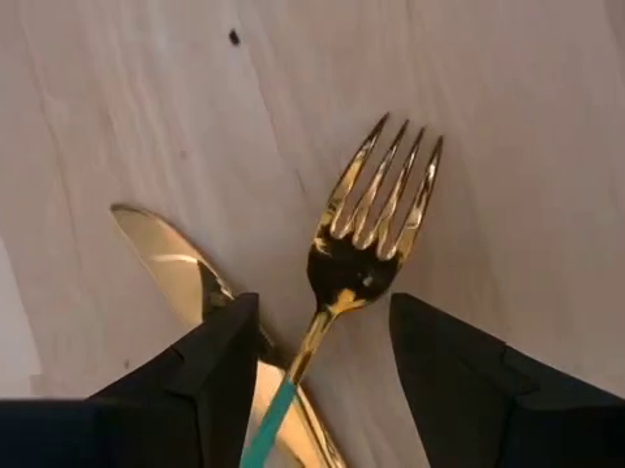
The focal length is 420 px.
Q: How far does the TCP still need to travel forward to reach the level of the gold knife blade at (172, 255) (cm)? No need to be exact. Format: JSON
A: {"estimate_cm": 2}
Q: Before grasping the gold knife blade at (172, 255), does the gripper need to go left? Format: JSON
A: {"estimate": true}
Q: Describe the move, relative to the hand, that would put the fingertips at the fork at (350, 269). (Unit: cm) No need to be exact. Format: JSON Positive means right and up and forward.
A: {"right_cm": 1, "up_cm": 1, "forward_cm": 1}
